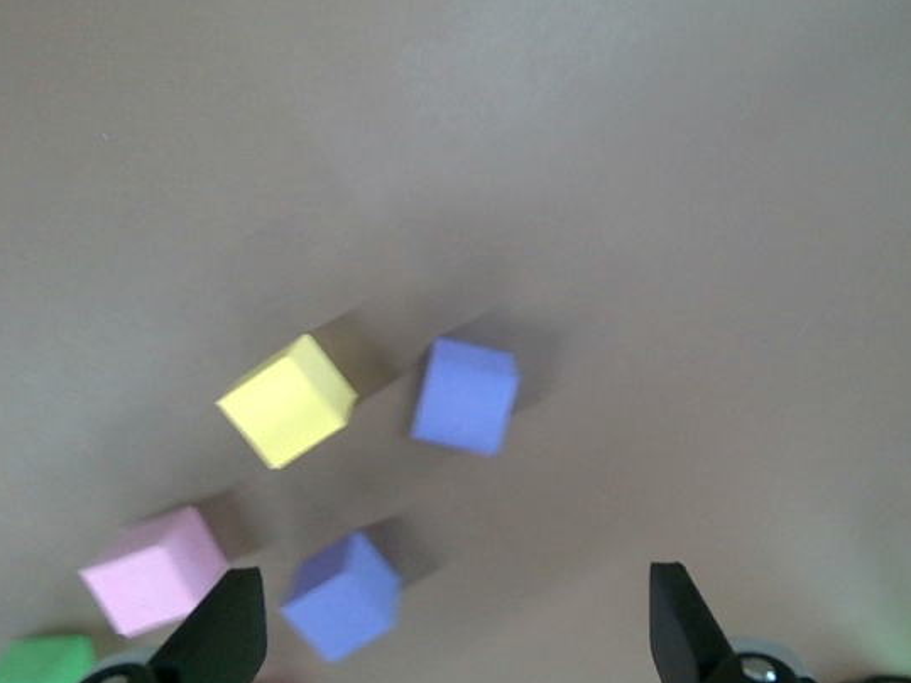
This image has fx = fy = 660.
Question: Does the pink block at 161,565 lie left or right of the jaws?
(A) right (B) left
Answer: B

Question: Work out how far left or right the purple foam cube at 340,606 is from the claw.
(A) left by 10.7 centimeters (B) right by 10.7 centimeters
Answer: A

Question: What distance along the pointing axis separates the jaws from the pink block at 161,565?
(A) 64.8 centimeters (B) 308.8 centimeters (C) 29.7 centimeters (D) 141.5 centimeters
Answer: C

Question: What vertical offset, in the gripper frame, lies between the purple foam cube at 340,606 and the gripper's approach axis?
(A) up by 17.9 centimeters (B) down by 17.9 centimeters
Answer: B

